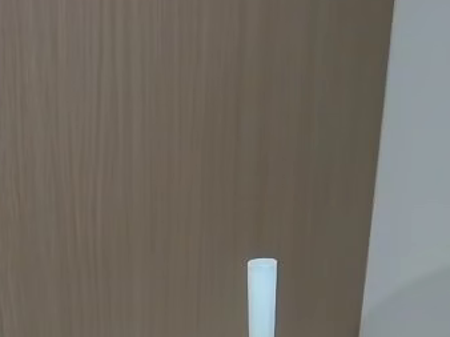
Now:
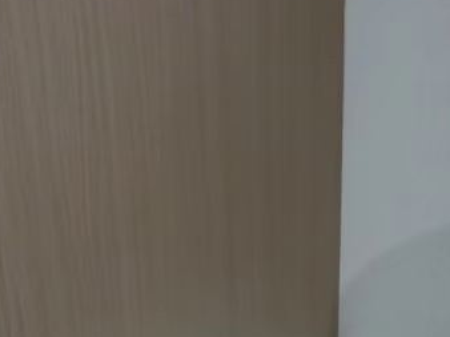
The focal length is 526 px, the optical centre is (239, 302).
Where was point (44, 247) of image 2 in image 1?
[42, 253]
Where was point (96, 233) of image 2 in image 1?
[108, 239]
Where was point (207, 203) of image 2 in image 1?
[237, 210]
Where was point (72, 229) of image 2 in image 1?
[79, 233]
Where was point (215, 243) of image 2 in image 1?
[241, 257]
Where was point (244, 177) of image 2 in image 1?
[280, 183]
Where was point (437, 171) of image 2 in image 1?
out of view
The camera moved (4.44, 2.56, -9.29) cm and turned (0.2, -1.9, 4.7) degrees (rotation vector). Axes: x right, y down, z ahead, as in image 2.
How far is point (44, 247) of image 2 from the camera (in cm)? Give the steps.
In image 1: (42, 253)
Lens distortion: small
With the camera's turn undone = (42, 253) rotated by (-0.2, 1.9, -4.7) degrees = (58, 271)
Parallax in y = 271 − 247 = 24 px
Pixels from centre = 271 − 302 = -31 px
Depth = (focal length × move down − pixels from centre × move ahead) / parallax = (526 × 2.56 − (-31) × (-9.29)) / 24 = (1346.56 − 287.99) / 24 = 1058.57 / 24 = 44.1 cm
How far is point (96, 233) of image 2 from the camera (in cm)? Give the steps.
In image 1: (108, 239)
Lens distortion: small
With the camera's turn undone = (108, 239) rotated by (-0.2, 1.9, -4.7) degrees = (122, 251)
Parallax in x = 122 − 96 = 26 px
Pixels from centre = 122 − 239 = -117 px
Depth = (focal length × move right − pixels from centre × move ahead) / parallax = (526 × 4.44 − (-117) × (-9.29)) / 26 = (2335.44 − 1086.93) / 26 = 1248.51 / 26 = 48.0 cm
